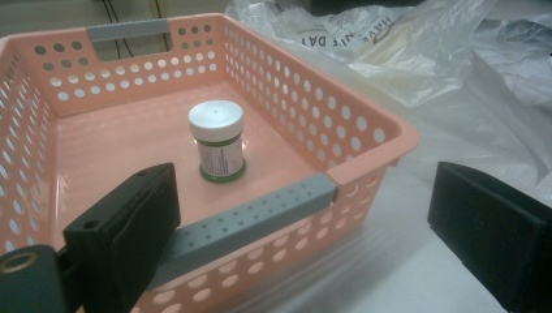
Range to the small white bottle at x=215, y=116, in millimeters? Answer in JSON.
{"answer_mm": 207}

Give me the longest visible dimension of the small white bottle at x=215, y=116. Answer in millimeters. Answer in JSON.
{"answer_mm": 64}

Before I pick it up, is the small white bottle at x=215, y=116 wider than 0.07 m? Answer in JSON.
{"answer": false}

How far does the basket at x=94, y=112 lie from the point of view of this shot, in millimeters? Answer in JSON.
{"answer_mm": 309}

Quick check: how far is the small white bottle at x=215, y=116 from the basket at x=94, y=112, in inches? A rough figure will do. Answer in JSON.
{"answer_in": 7}

